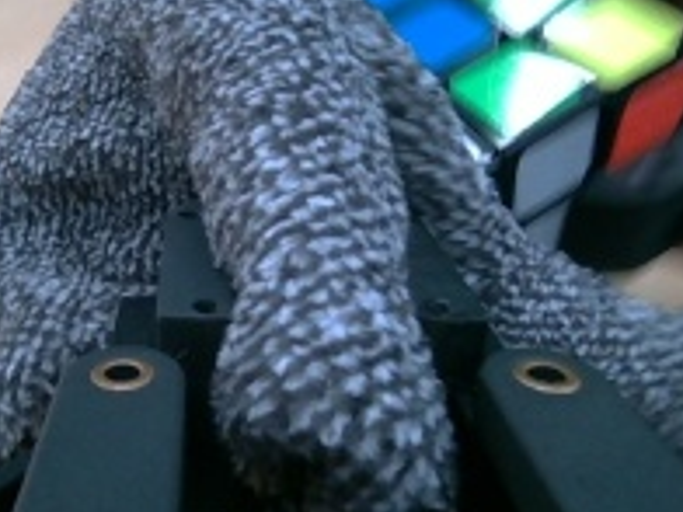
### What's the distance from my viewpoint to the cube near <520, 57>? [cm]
Around 12.6 centimetres.

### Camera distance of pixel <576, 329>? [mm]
108 millimetres or so.

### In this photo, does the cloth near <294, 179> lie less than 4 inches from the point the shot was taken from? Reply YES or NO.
YES

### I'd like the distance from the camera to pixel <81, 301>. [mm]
Approximately 102 millimetres.

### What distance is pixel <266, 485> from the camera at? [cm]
It's about 7.7 centimetres away.

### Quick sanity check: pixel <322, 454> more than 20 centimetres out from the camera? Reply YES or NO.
NO

